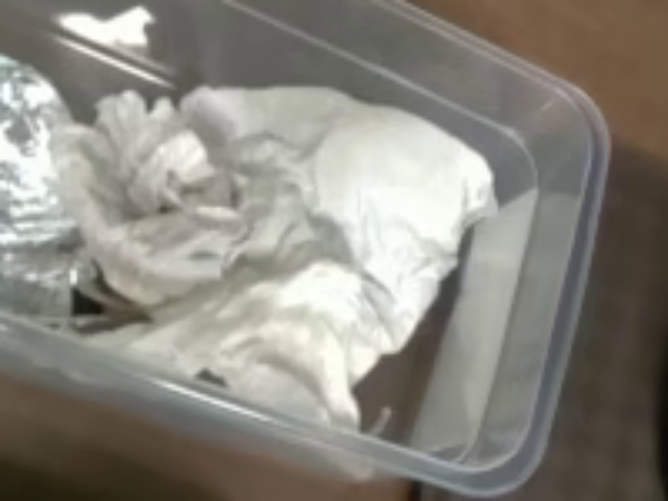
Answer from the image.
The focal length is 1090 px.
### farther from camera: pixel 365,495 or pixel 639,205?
Pixel 639,205.

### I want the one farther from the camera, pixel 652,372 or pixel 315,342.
Pixel 652,372.

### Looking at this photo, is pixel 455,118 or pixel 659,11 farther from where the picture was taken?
Pixel 659,11.

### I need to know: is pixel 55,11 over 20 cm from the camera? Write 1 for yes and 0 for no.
1

